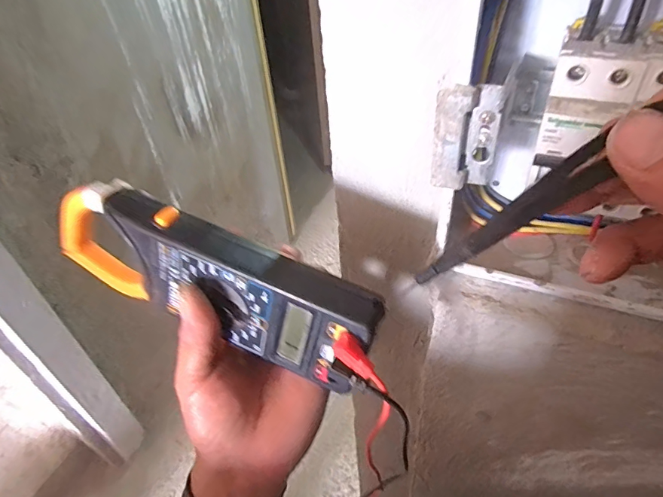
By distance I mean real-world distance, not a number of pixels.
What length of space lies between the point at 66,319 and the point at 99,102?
700mm

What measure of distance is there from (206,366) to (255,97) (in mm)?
1876

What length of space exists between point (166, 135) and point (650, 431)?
1.553 meters

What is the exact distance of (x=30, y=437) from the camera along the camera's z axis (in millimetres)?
1371

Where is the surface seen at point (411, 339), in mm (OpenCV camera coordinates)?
(76, 86, 402)

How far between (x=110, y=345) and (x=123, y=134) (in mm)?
740

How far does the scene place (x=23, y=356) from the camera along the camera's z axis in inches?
46.72

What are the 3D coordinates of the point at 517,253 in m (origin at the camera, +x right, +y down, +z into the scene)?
(0.129, 0.003, 0.294)

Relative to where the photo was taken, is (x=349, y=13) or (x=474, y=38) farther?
(x=349, y=13)

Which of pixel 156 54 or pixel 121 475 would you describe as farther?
pixel 121 475

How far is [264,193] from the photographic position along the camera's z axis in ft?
7.176

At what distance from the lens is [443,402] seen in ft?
1.226

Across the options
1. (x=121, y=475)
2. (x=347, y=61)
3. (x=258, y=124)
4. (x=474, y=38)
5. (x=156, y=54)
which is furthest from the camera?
(x=258, y=124)

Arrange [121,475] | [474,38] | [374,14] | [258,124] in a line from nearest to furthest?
1. [474,38]
2. [374,14]
3. [121,475]
4. [258,124]

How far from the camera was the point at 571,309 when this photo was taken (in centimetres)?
26.6

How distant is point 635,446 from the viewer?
301 mm

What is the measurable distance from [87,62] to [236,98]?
0.748m

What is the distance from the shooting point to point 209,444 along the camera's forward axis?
0.257 m

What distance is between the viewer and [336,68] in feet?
0.857

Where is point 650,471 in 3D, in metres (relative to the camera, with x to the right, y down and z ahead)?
(0.234, 0.164, 0.310)

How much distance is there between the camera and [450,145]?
22.9 centimetres

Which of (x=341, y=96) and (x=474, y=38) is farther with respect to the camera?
(x=341, y=96)

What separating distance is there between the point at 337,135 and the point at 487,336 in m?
0.175
